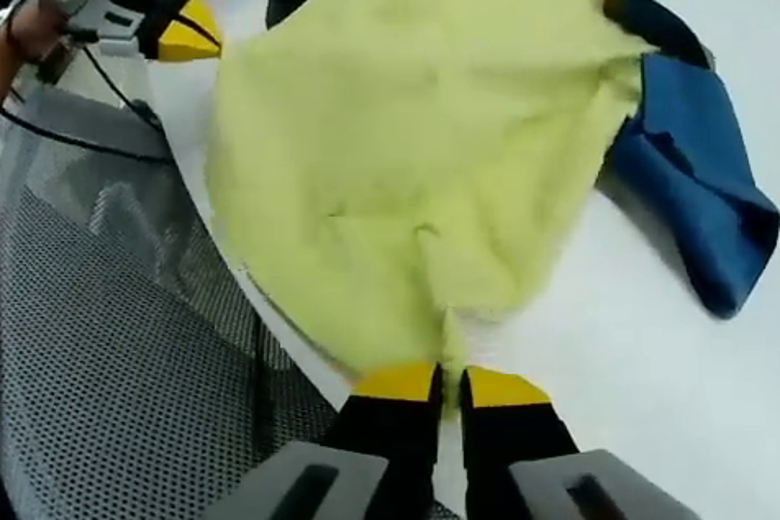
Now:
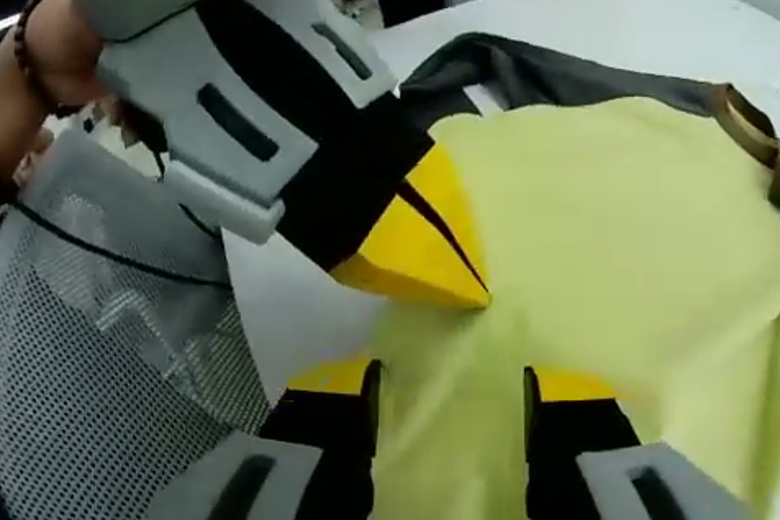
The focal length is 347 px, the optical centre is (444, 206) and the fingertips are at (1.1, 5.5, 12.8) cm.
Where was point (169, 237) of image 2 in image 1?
[125, 135]
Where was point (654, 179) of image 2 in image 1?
[485, 7]
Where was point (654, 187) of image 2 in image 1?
[483, 12]
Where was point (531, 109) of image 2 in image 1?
out of view
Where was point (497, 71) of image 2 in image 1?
out of view
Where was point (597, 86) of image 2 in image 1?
out of view
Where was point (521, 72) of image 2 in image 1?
out of view
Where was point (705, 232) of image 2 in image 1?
[528, 36]
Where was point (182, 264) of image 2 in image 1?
[136, 148]
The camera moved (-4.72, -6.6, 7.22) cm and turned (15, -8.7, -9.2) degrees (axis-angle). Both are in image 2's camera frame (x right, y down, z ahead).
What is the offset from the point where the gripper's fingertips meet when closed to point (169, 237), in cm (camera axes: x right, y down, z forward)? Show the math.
Match in image 1: (125, 135)
Lens distortion: too large to triangulate
Depth by eye ≈ 18.9 cm
Right of the camera ≈ -19.6 cm
Down from the camera ≈ 2.1 cm
Offset = (right, down, depth) − fingertips = (-19.6, 2.1, 18.9) − (1.1, 5.5, 12.8) = (-20.7, -3.4, 6.1) cm
Between the fingers? no
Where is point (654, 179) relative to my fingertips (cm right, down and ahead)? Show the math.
Match in image 1: (485, 7)
Lens distortion: too large to triangulate
Depth by eye ≈ 20.2 cm
Right of the camera ≈ 14.1 cm
Down from the camera ≈ -1.8 cm
Offset = (right, down, depth) − fingertips = (14.1, -1.8, 20.2) − (1.1, 5.5, 12.8) = (13.0, -7.3, 7.4) cm
Between the fingers? no
